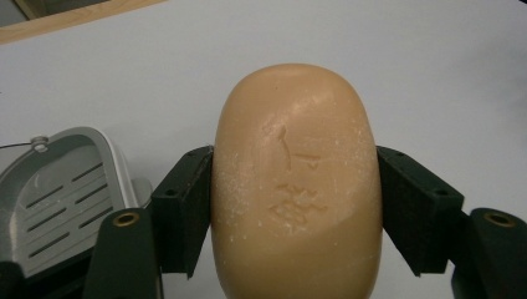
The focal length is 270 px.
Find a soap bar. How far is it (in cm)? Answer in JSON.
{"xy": [295, 192], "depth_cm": 7.4}
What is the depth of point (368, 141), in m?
0.084
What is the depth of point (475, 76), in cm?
27.9
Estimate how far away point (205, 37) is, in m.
0.304
